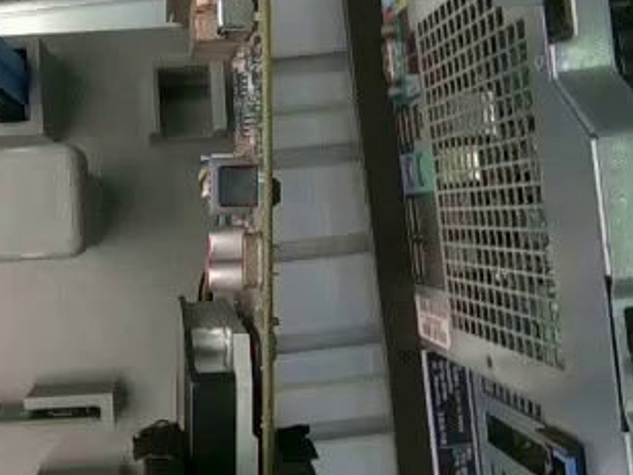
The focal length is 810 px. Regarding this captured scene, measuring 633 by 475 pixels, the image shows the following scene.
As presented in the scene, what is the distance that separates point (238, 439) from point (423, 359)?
0.698ft

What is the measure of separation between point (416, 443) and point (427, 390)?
0.023m

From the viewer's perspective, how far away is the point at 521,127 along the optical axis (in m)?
0.229

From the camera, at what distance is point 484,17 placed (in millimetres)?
243

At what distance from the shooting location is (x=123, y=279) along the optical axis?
0.335 meters

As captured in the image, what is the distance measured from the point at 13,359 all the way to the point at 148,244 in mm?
75

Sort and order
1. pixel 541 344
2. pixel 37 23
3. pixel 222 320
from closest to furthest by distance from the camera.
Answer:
pixel 222 320, pixel 541 344, pixel 37 23

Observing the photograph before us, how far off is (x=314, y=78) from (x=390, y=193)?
2.37 inches

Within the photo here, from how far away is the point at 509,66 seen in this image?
230mm

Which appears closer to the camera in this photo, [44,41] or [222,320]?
[222,320]

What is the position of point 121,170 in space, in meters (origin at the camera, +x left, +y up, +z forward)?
(0.082, 0.028, 0.334)

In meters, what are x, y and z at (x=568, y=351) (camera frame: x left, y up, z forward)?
(-0.063, -0.029, 0.219)

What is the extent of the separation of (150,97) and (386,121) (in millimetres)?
100

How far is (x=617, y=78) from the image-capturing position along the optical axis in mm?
207

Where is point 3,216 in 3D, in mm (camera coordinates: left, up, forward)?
(79, 5, 193)

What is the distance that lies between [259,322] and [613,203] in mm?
91

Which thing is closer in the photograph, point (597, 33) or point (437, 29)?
point (597, 33)

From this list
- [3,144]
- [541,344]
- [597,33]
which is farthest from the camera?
[3,144]

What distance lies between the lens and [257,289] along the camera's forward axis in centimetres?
15.6

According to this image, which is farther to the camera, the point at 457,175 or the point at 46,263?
the point at 46,263

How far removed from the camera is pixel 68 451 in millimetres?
332

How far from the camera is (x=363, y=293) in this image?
0.357 m

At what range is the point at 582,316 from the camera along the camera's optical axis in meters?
0.209
